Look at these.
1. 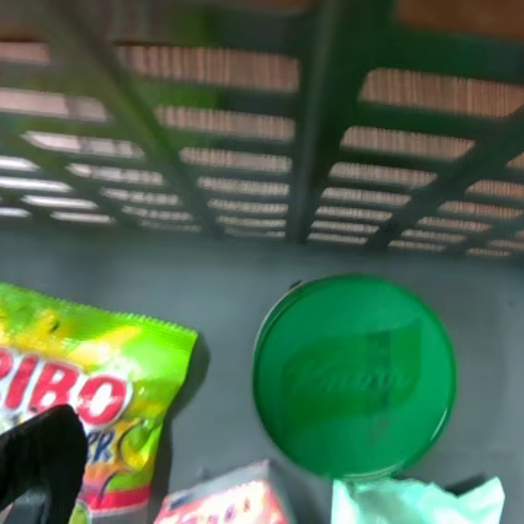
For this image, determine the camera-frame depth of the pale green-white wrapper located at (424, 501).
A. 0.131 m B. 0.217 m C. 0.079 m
B.
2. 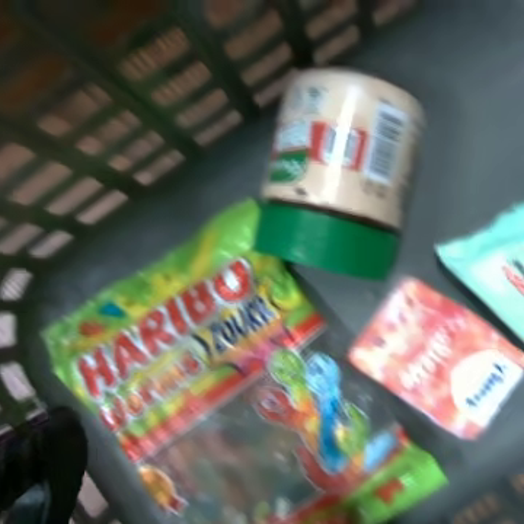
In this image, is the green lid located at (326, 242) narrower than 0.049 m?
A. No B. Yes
B.
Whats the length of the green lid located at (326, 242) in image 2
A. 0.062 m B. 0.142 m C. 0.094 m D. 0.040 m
A.
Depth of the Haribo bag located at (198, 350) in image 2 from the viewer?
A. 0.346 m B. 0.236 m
B.
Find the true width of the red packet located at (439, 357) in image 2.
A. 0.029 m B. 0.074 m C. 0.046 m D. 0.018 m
B.
